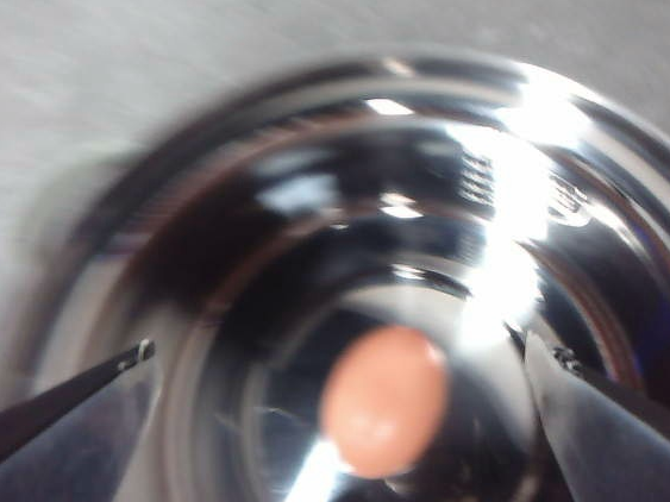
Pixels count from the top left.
the brown egg at <384, 391> how wide

5.3 centimetres

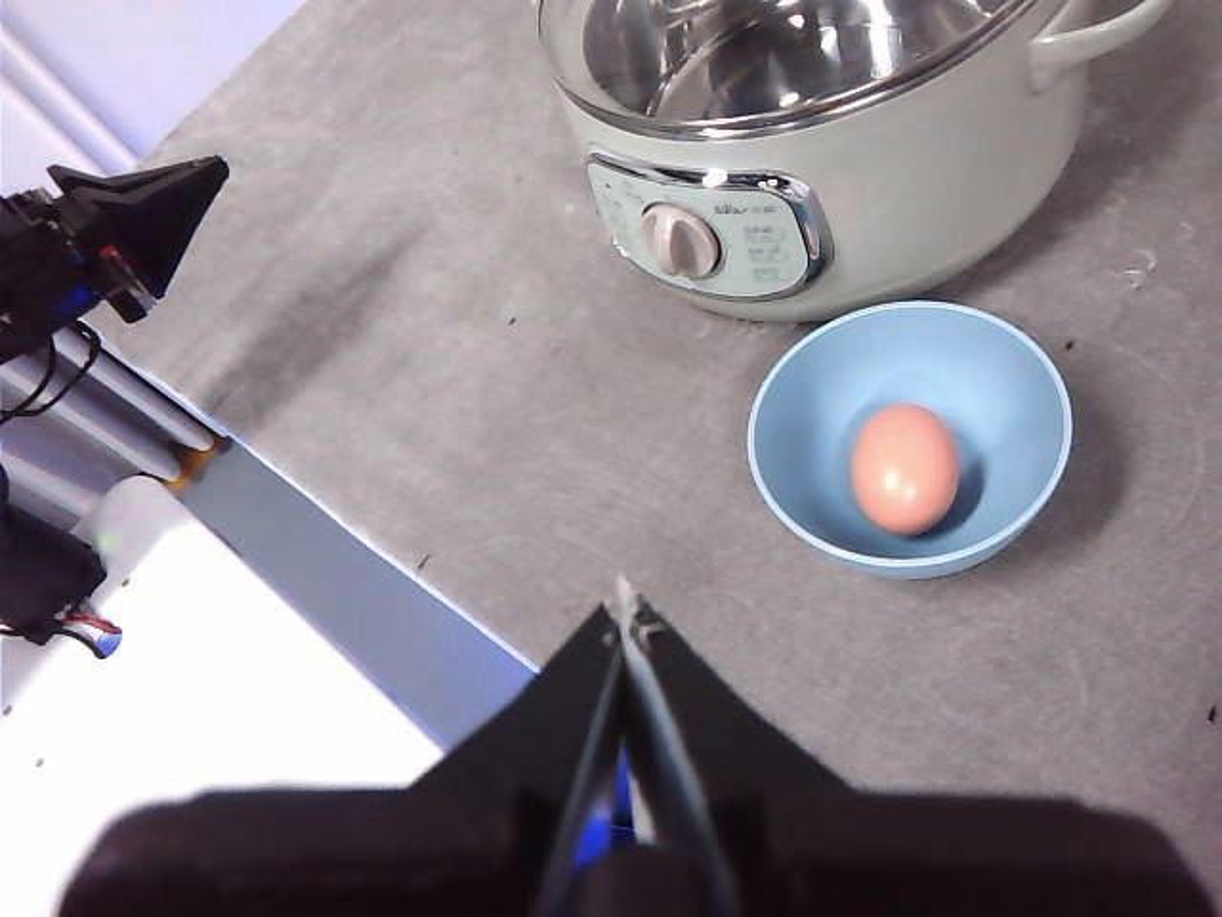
the egg at <905, 457> how wide

4.1 centimetres

